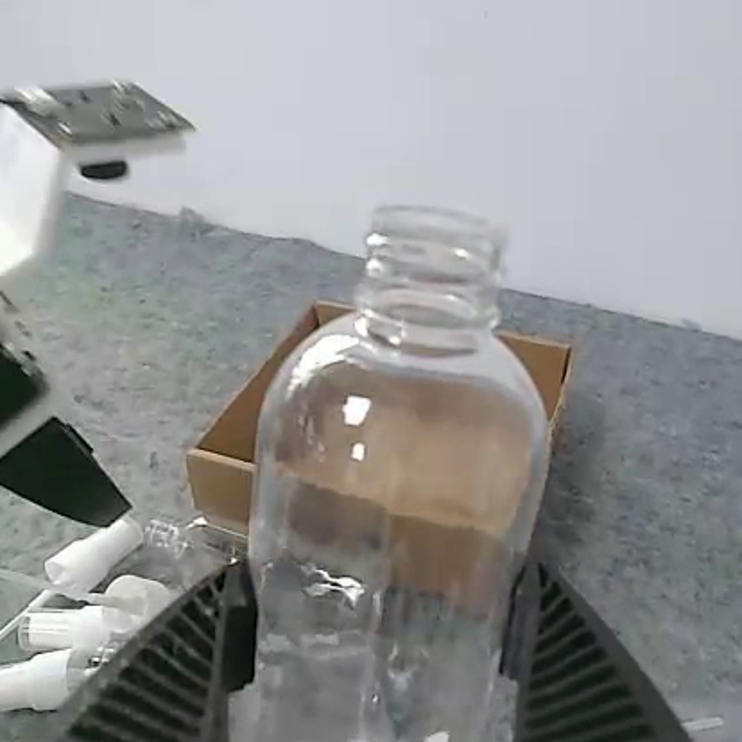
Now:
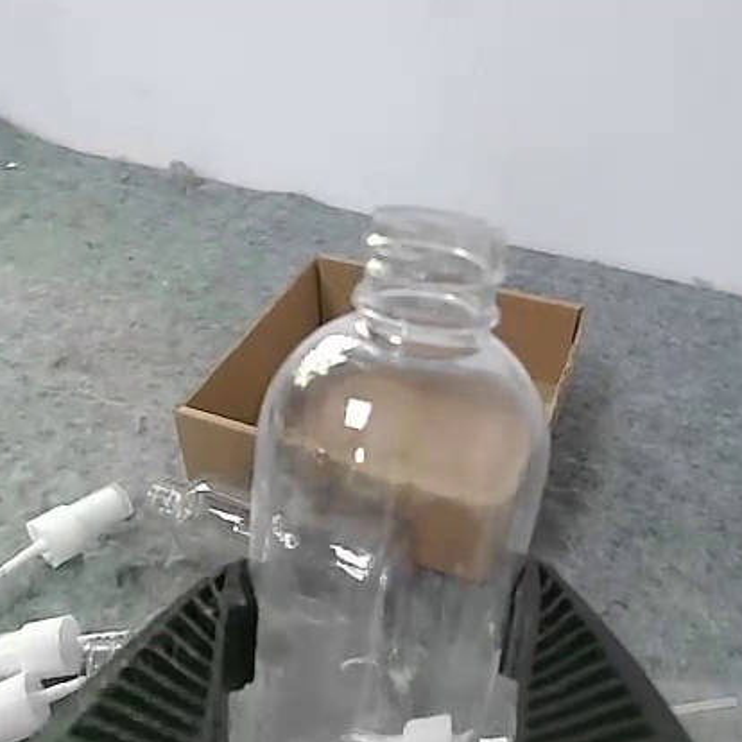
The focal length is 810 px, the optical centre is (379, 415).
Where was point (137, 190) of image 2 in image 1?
[147, 236]
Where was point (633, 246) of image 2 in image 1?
[624, 289]
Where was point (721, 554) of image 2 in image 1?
[709, 584]
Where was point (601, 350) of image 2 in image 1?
[593, 389]
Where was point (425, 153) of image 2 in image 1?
[424, 201]
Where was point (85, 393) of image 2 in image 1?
[97, 429]
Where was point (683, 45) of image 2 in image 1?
[667, 102]
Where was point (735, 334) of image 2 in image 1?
[722, 373]
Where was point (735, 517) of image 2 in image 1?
[723, 547]
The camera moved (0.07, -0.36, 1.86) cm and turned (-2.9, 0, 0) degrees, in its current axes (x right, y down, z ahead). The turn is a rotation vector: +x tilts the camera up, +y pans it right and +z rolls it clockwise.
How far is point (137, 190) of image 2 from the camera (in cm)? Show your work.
Same point in image 1: (147, 236)
Lens distortion: small
Without the rotation = (147, 236) rotated by (2.9, 0, 0) degrees = (144, 192)
Parallax in x = 144 - 137 = 7 px, too small to triangulate
Estimated depth ≈ 65.4 cm
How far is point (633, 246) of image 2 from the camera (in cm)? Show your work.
Same point in image 1: (624, 289)
Lens distortion: small
Without the rotation = (624, 289) rotated by (2.9, 0, 0) degrees = (626, 247)
Parallax in x = 626 - 633 = -7 px, too small to triangulate
Estimated depth ≈ 59.4 cm
